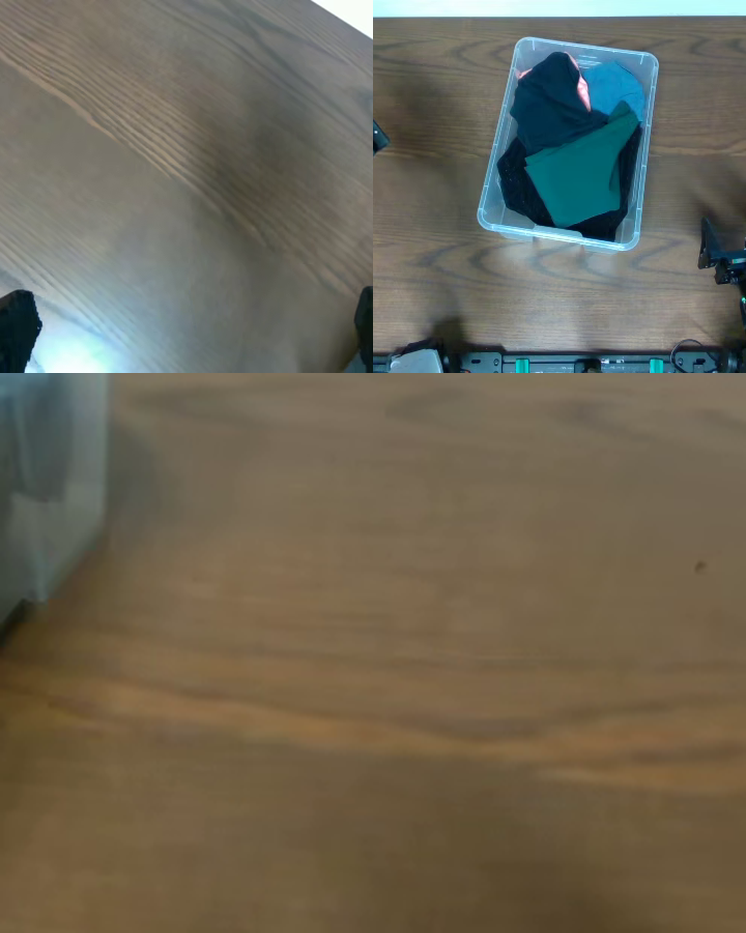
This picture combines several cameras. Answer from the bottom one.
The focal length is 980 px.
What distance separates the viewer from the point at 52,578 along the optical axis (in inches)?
15.05

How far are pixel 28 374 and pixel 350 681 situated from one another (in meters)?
0.155

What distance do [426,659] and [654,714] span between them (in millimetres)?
83

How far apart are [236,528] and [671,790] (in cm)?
21.1

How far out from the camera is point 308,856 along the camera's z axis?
0.297 m

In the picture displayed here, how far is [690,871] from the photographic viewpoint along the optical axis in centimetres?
30.5

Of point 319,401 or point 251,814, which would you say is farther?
point 319,401

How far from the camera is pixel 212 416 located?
0.507 m

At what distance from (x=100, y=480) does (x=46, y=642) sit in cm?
8.3

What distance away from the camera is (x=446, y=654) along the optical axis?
37.3 cm

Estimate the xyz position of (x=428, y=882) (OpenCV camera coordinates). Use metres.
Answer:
(0.016, 0.067, 0.294)

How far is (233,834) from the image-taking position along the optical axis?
0.301m

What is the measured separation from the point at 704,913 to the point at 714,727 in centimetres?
8.1

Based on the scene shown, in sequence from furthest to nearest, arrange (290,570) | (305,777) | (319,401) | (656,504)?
(319,401)
(656,504)
(290,570)
(305,777)

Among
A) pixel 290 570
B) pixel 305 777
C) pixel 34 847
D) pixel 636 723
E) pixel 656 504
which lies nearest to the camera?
pixel 34 847

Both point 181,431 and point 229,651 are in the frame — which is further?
point 181,431

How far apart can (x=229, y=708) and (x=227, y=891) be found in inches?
2.98

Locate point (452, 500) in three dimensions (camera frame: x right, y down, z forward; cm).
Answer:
(3.6, -7.1, 45.8)

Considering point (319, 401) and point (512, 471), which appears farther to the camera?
point (319, 401)

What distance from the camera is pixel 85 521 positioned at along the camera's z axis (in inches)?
15.80

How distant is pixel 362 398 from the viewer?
0.532 m

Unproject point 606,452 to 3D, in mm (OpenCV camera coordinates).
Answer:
(117, -102, 502)

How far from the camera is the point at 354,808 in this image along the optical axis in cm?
31.3
